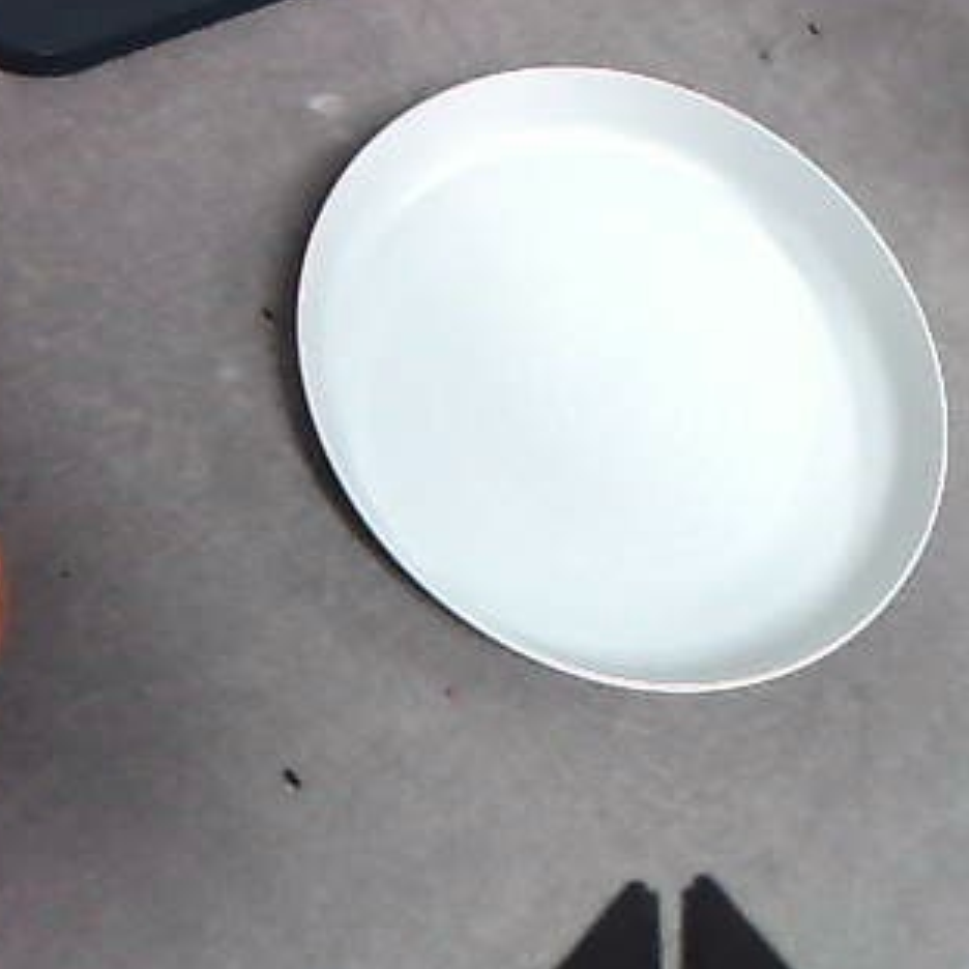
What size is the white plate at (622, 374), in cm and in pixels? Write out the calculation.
Physical size: about 18.9 cm
Edges: (377, 135), (869, 627)
Size in the image = sqrt((869 - 377)^2 + (627 - 135)^2) = 696 px
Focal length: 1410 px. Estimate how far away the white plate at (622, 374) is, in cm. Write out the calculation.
Depth = focal length * physical size / size in the image = 1410 * 18.9 / 696 = 38.3 cm
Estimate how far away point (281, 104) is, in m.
0.39
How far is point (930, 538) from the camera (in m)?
0.42
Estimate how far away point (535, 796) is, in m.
0.35
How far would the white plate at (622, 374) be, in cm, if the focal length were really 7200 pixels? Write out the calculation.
Depth = focal length * physical size / size in the image = 7200 * 18.9 / 696 = 195.5 cm
